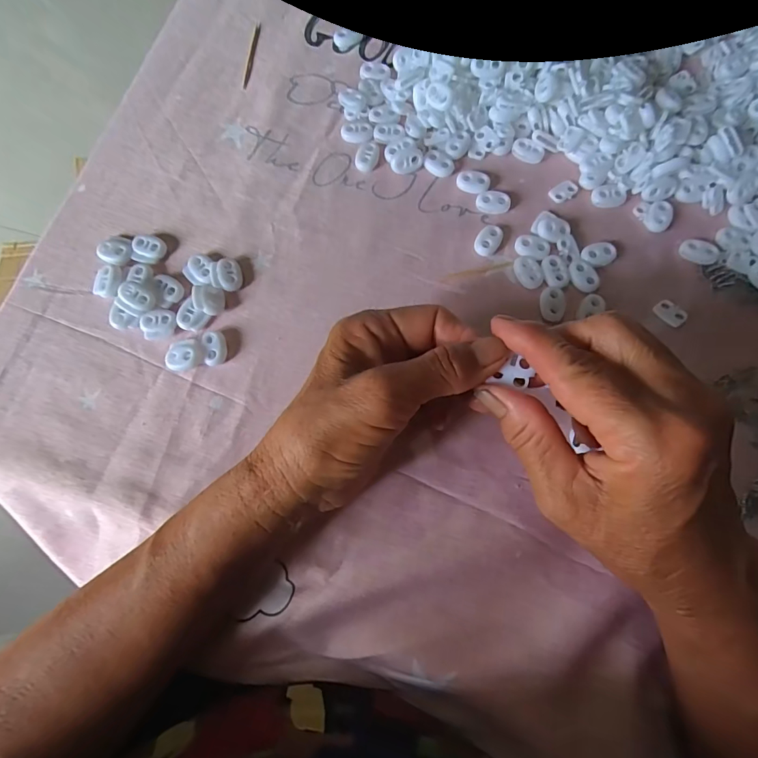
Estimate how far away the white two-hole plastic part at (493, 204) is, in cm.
29.4
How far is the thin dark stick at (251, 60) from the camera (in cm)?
32.9
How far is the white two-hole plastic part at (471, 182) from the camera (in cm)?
29.8
